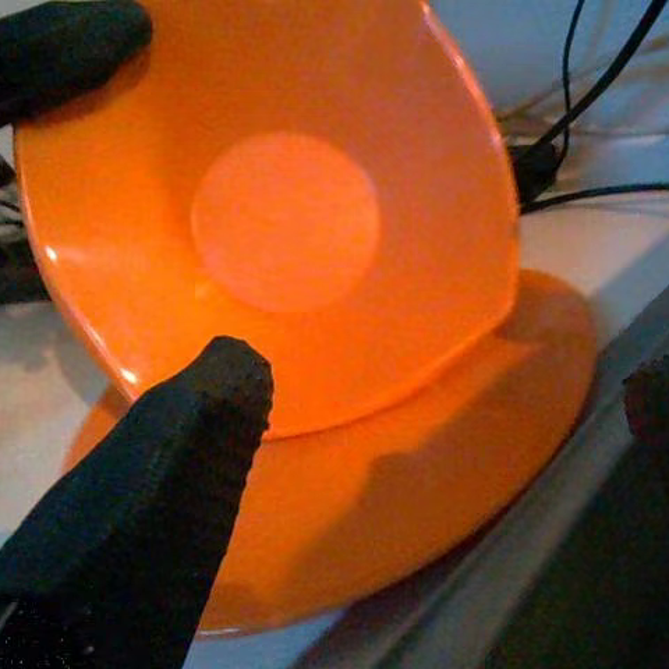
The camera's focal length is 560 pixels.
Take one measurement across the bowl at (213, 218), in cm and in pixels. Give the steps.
True size ≈ 18.5 cm
Edge pixels: (27, 218), (514, 218)
Apparent size = 514 - 27 = 487 px
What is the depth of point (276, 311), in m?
0.26
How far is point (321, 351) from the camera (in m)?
0.24
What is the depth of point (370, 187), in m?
0.26
